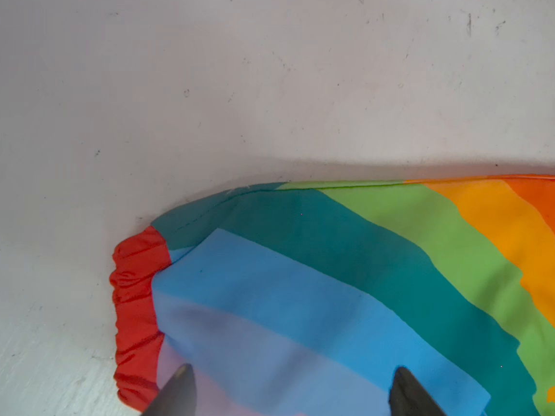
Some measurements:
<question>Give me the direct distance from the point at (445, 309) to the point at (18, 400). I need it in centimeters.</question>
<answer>Roughly 21.4 centimeters in a straight line.</answer>
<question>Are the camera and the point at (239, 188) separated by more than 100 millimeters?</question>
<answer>yes</answer>
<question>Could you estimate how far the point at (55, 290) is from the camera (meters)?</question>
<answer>Maybe 0.158 meters.</answer>
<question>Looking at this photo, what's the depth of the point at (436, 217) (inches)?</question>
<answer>7.5 inches or so.</answer>
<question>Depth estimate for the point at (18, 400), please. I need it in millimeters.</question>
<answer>I'd estimate 151 millimeters.</answer>
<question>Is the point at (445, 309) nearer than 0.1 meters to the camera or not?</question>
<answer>no</answer>
